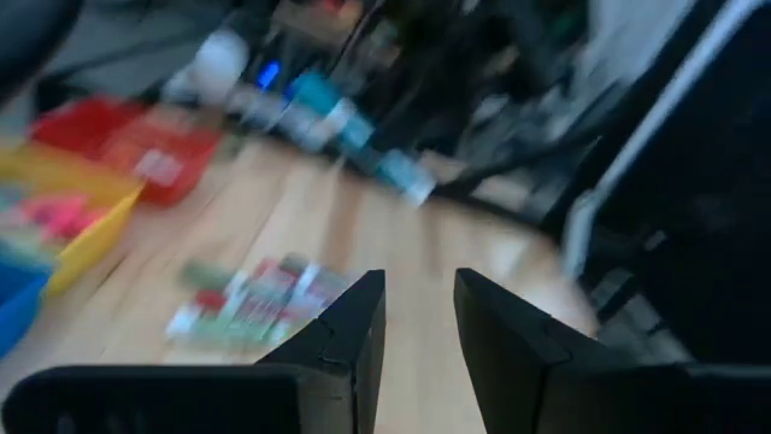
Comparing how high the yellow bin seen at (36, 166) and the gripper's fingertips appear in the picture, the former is higher.
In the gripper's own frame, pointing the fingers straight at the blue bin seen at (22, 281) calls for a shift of 0.267 metres to the left and 0.077 metres down.
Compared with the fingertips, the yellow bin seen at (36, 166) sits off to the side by 0.332 metres to the left.
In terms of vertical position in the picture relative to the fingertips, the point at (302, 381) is further down.
